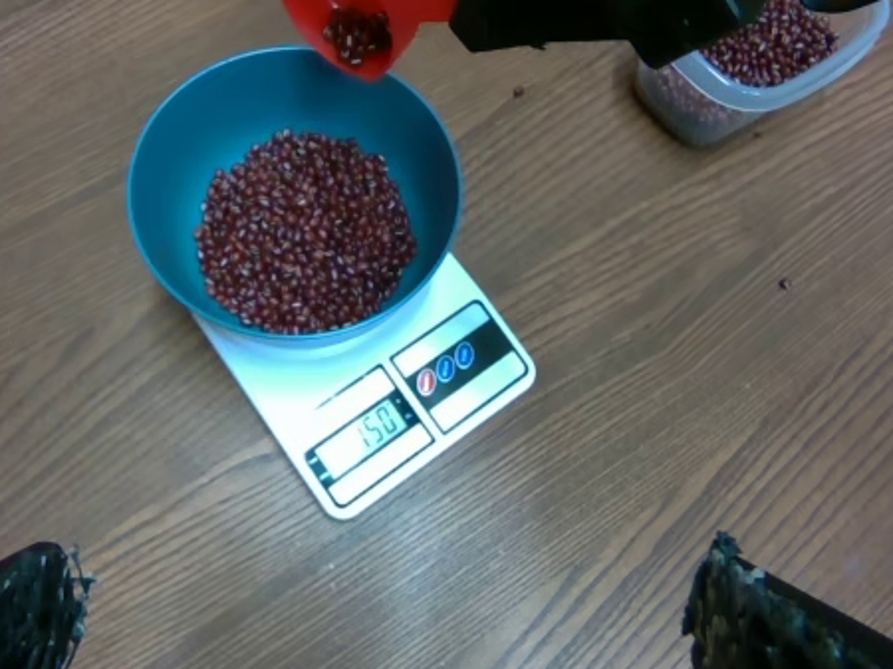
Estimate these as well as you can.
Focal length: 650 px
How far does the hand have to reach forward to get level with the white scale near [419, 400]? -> 25.8 centimetres
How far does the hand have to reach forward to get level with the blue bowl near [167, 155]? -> 28.4 centimetres
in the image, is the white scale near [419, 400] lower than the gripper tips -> no
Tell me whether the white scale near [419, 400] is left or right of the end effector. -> right
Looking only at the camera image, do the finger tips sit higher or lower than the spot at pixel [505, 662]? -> higher
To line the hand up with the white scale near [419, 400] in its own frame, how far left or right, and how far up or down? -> right 1.7 centimetres, down 11.9 centimetres
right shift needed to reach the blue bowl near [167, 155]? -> no
